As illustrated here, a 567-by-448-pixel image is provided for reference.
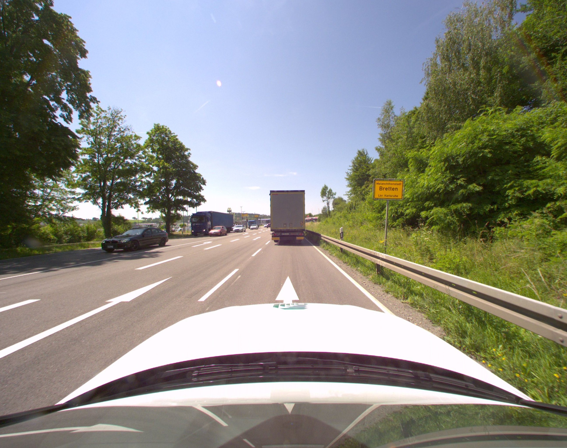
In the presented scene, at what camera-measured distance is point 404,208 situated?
11.0 metres

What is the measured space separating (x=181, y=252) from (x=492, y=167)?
47.5ft

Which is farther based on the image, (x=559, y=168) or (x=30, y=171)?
(x=30, y=171)

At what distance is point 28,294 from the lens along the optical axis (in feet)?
16.3

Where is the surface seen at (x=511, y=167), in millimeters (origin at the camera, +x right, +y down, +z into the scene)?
(8098, -1981, 7678)

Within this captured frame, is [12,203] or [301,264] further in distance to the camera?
[12,203]

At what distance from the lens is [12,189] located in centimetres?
1412

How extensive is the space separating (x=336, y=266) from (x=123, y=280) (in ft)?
21.8

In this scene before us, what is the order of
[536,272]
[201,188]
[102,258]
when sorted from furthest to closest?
1. [201,188]
2. [102,258]
3. [536,272]

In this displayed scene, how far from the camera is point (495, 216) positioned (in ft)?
23.4

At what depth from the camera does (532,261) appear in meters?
4.77

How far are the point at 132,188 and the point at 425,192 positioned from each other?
34.2 meters

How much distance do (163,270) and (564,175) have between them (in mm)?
12469

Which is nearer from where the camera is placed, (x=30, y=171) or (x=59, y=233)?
(x=30, y=171)

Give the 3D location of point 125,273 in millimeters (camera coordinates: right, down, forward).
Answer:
(-5286, 1640, 6939)

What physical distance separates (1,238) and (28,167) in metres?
9.59

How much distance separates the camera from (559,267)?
14.4 feet

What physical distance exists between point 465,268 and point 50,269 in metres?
13.6

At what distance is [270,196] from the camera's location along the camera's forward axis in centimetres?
1508

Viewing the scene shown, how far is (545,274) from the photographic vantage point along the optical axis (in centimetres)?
417

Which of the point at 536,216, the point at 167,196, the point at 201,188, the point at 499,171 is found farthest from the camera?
the point at 201,188

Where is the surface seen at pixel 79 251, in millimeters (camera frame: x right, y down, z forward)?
(-15796, 2122, 16082)

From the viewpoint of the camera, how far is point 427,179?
26.6 ft
